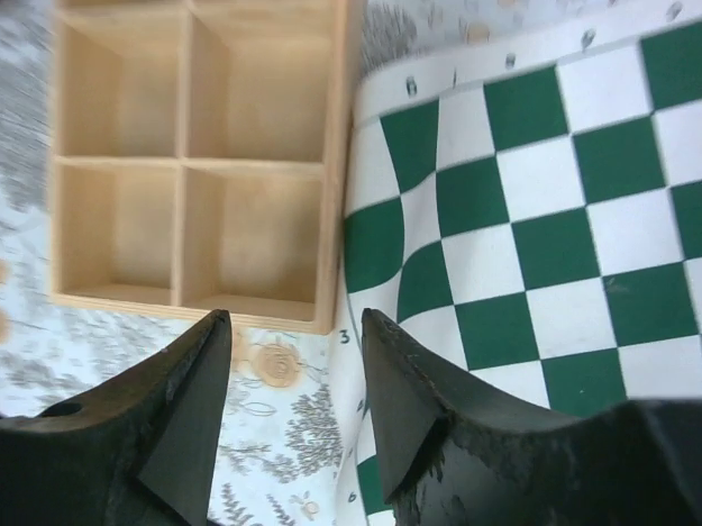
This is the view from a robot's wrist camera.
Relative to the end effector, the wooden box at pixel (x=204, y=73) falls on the left.
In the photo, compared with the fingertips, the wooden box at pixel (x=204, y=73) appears higher.
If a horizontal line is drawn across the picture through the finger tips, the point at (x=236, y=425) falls below it.
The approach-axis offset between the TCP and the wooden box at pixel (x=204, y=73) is 158mm.
